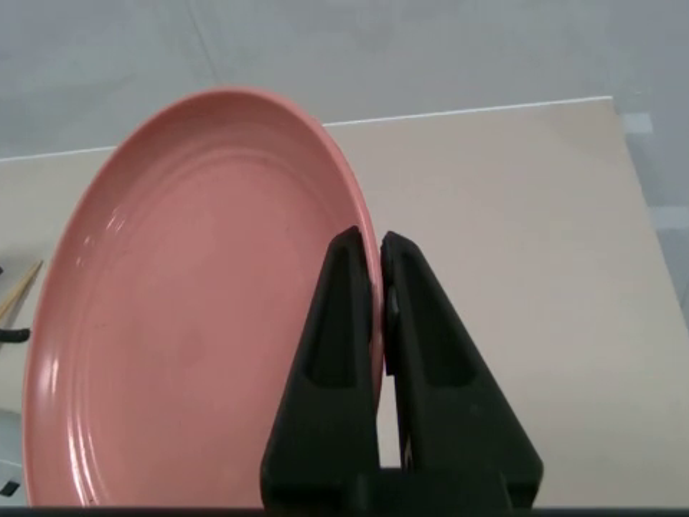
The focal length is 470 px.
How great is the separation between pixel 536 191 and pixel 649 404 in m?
0.272

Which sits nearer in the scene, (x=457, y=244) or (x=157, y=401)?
(x=157, y=401)

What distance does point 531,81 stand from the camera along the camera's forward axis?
0.669 metres

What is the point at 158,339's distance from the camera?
0.170 meters

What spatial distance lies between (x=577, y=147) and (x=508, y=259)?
222 millimetres

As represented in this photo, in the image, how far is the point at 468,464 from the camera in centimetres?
6.5

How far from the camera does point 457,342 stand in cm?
8.5

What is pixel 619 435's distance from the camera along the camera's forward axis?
1.023ft

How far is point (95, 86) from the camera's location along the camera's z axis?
0.897 m

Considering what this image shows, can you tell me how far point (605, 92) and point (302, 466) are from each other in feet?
2.432

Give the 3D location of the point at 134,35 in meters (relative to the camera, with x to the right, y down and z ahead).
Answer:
(-0.362, -0.384, 0.792)

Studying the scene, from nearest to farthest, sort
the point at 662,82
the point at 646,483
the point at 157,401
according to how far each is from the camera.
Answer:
the point at 157,401 → the point at 646,483 → the point at 662,82

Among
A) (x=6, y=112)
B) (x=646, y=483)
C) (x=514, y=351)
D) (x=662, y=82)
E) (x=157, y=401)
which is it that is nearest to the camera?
(x=157, y=401)

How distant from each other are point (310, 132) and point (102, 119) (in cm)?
99.1

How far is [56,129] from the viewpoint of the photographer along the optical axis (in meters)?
1.011

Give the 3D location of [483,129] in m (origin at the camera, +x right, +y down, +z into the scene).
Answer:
(0.194, -0.182, 0.662)

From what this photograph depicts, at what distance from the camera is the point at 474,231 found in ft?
1.651

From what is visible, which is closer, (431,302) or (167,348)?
(431,302)

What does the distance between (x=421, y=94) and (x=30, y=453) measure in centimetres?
68.7

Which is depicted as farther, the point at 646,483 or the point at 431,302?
the point at 646,483

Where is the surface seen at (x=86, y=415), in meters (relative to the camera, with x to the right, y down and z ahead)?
(-0.098, 0.059, 0.174)

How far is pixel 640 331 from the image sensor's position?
1.201 feet

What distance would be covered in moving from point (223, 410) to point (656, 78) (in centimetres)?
71.9
